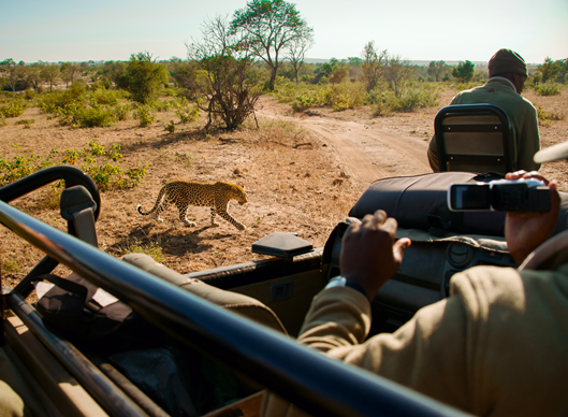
Width-wise, the khaki clothing at 514,114 comes in at 0.50 m.
The z-distance from the camera to the vehicle seat at 210,292 is 1.37 m.
